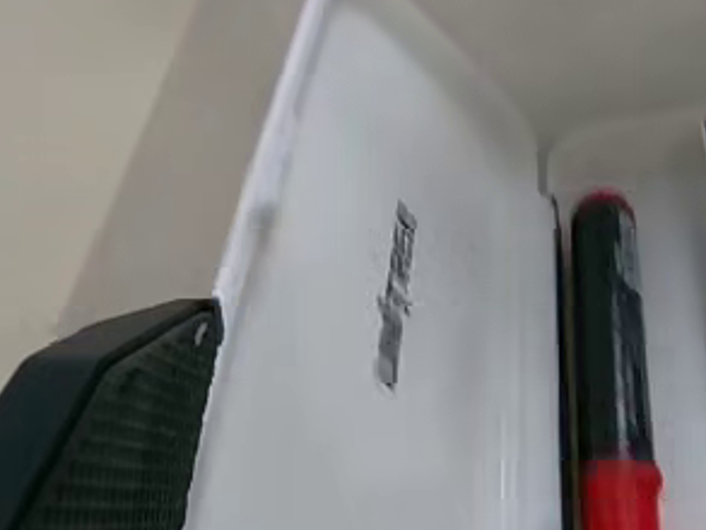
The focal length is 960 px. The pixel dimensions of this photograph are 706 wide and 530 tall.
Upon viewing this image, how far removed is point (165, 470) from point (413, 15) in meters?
0.201

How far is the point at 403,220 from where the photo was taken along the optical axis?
8.96 inches

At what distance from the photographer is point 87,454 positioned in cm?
7.1

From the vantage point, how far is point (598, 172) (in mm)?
285

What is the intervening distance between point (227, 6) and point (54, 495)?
412 millimetres

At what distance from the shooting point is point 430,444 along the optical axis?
0.197 metres

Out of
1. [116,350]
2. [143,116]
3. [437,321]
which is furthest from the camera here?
[143,116]

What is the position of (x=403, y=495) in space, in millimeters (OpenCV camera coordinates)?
(10, 44, 183)

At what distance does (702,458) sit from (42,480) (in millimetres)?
183

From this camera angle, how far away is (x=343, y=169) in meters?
0.217

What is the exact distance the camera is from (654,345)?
240 millimetres

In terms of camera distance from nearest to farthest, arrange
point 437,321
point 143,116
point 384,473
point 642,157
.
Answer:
point 384,473
point 437,321
point 642,157
point 143,116

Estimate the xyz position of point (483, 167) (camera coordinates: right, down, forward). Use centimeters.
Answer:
(3.8, -2.8, 27.2)

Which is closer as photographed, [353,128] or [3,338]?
[353,128]

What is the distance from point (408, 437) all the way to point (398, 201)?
6.2 cm

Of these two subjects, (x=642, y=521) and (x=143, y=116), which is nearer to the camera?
(x=642, y=521)

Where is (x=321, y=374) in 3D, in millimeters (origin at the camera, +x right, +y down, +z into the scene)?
(-5, 21, 181)

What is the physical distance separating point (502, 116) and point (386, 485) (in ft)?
0.466

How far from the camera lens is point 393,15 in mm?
261

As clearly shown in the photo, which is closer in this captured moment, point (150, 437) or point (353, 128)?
point (150, 437)

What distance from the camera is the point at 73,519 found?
69 millimetres

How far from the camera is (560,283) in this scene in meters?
0.259
